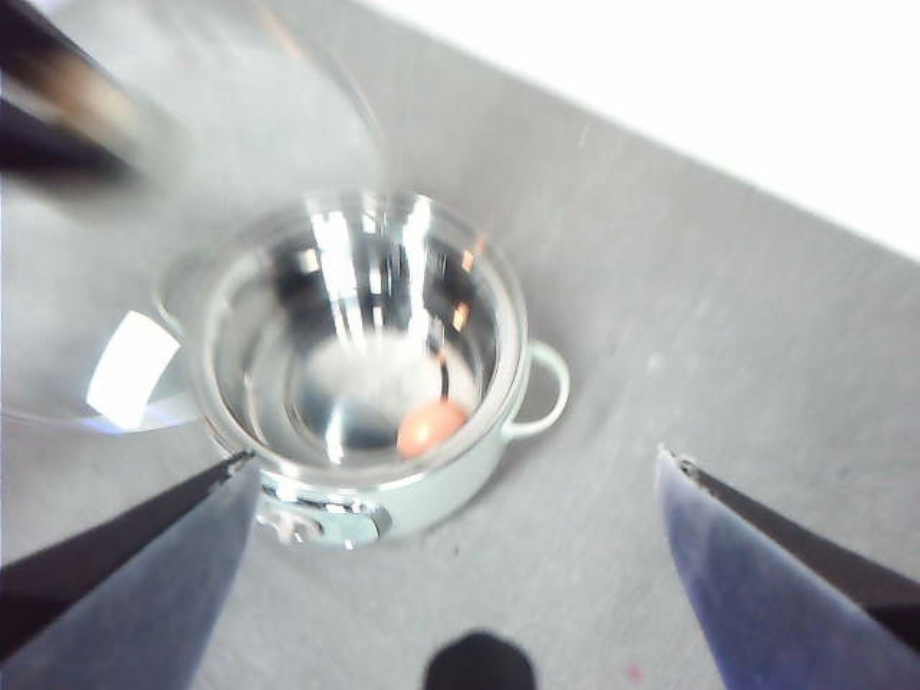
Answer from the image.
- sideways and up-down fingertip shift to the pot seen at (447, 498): 1.6 centimeters to the left and 20.0 centimeters down
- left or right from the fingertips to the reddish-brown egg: Left
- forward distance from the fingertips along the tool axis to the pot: 27.8 centimeters
